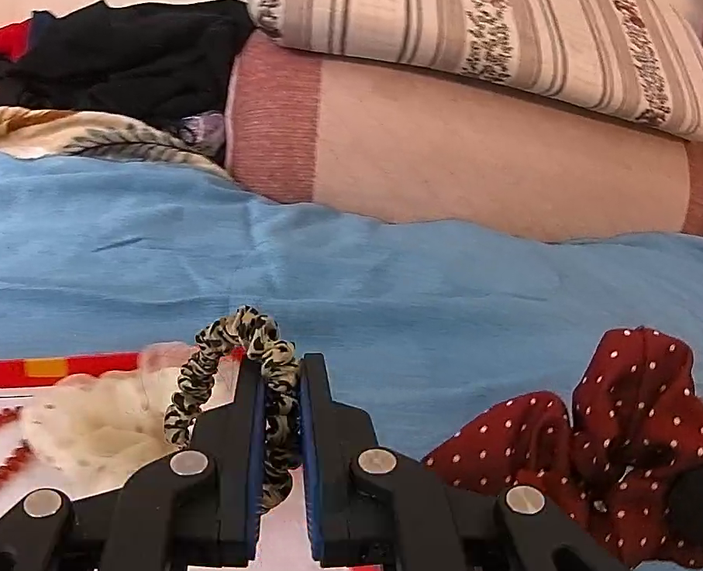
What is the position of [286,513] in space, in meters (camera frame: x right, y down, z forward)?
(-0.030, 0.119, 0.226)

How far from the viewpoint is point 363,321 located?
365 mm

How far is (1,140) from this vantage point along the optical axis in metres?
0.453

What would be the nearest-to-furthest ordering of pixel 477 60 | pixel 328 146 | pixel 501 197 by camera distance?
pixel 477 60 < pixel 328 146 < pixel 501 197

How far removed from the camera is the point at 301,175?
21.39 inches

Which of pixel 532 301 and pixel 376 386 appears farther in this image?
pixel 532 301

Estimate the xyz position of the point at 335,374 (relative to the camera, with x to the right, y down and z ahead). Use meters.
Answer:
(-0.010, 0.060, 0.319)

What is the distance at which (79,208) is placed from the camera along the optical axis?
1.319ft

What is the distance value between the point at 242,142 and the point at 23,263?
0.304 metres

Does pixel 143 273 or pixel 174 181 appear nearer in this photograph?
pixel 143 273

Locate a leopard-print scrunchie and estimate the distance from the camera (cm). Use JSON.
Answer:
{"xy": [282, 394], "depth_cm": 10.9}

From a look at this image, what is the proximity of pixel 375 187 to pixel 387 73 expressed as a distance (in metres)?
0.138

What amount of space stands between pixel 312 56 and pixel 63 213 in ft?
1.100

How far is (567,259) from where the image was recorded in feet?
1.786

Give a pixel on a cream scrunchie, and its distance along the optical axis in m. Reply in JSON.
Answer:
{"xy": [101, 432], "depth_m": 0.202}

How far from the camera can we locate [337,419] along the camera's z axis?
9.4cm

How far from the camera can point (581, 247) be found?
589mm

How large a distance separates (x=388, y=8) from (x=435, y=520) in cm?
49.9

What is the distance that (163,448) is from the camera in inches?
8.19
